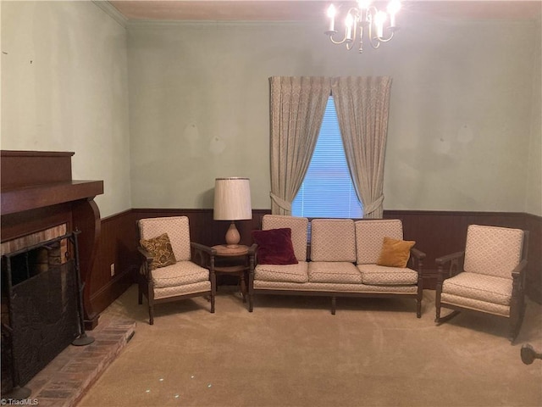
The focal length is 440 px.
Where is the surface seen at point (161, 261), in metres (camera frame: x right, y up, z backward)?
(-1.09, -0.58, -4.34)

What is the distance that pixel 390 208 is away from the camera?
5160mm

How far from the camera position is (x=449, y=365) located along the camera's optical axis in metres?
3.27

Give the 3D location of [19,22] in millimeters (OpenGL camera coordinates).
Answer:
(-1744, 1251, -3029)

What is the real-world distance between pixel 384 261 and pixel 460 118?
6.36 ft

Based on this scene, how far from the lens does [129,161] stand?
204 inches

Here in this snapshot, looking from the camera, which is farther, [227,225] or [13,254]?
[227,225]

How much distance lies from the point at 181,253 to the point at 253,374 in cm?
188

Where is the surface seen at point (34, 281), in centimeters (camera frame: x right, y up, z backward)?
(-151, -50, -279)

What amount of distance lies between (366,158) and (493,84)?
1.65 m

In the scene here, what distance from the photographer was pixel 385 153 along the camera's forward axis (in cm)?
508

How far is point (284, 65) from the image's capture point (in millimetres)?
5039

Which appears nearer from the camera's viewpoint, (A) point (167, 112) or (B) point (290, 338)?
(B) point (290, 338)

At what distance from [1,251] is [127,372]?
123 cm

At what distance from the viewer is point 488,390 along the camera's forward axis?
2.93 m

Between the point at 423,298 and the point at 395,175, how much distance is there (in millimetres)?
1421

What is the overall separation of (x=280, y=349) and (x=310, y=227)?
6.09ft

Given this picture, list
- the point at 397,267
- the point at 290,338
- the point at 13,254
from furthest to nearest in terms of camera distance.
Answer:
1. the point at 397,267
2. the point at 290,338
3. the point at 13,254

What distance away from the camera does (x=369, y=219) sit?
496 cm

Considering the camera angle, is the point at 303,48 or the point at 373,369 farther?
the point at 303,48

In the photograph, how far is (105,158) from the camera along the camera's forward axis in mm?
4535

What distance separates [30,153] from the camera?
9.62 ft

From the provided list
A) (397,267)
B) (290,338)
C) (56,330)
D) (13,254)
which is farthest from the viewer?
(397,267)
